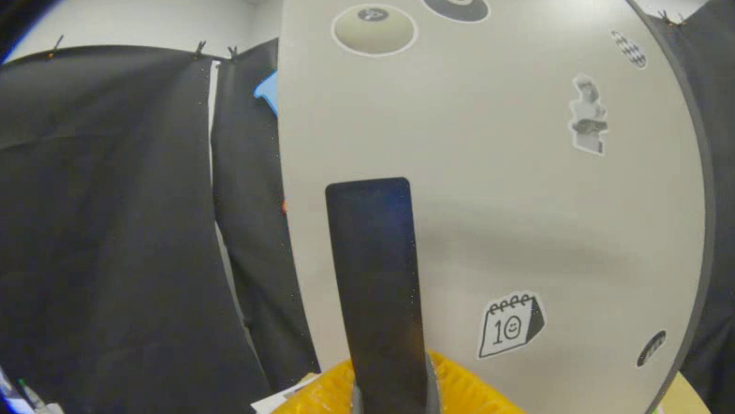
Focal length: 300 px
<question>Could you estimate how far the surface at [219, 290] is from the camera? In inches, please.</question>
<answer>The surface at [219, 290] sits about 36.2 in away.</answer>
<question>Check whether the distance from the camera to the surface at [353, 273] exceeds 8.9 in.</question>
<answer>no</answer>
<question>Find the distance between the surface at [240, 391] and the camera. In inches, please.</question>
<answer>Roughly 32.9 in from the viewpoint.</answer>
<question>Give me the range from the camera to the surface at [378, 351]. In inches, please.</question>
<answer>4.6 in, roughly.</answer>
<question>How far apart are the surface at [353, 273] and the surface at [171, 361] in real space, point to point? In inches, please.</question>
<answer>About 38.4 in, straight-line.</answer>
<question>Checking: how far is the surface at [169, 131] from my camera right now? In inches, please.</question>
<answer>The camera is 33.1 in from the surface at [169, 131].</answer>
